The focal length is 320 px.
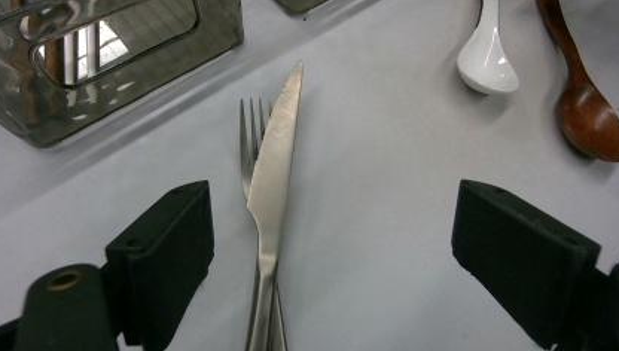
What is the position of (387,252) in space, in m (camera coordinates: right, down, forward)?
(0.044, 0.043, 0.183)

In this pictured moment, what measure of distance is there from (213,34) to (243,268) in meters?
0.146

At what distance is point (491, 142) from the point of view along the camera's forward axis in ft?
0.717

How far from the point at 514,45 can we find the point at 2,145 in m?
0.361

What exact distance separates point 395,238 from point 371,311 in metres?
0.043

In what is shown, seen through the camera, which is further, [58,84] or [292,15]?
[292,15]

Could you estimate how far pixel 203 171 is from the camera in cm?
19.2

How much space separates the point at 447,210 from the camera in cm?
19.6

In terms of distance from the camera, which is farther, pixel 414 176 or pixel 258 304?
pixel 414 176

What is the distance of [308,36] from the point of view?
24.1 centimetres

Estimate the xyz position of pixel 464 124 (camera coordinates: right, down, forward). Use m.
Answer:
(0.107, -0.035, 0.223)

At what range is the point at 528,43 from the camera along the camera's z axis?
258 mm

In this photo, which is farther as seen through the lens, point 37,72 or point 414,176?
point 414,176

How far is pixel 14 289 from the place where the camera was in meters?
0.159

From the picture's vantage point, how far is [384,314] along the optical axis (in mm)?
170

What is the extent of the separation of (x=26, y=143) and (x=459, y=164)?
0.267m

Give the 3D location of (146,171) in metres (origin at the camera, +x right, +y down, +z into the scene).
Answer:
(-0.096, -0.002, 0.189)

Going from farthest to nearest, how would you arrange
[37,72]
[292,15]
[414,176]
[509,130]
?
[292,15] > [509,130] > [414,176] > [37,72]

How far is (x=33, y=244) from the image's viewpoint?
168 millimetres

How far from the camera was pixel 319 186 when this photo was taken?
0.640 ft

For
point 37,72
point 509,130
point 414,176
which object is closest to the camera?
point 37,72

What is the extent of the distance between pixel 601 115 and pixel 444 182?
0.118 m

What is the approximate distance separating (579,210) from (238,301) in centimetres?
21.5
